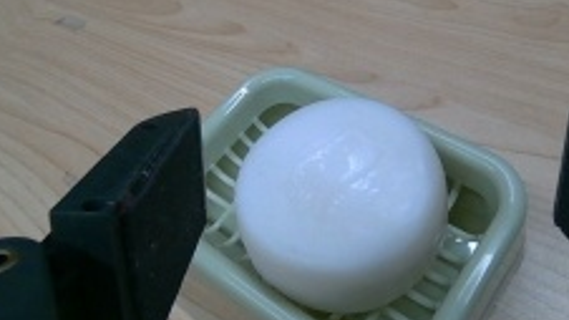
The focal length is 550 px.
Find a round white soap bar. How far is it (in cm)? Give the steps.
Pixel: (338, 200)
Edge pixels: (339, 99), (339, 311)
Apparent size = 311 - 99 = 212 px
Real size ≈ 6.6 cm
Depth = focal length * real size / apparent size = 550 * 6.6 / 212 = 17.1 cm
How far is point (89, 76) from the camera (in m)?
0.30
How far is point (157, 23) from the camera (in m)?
0.32
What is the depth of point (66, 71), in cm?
30.5
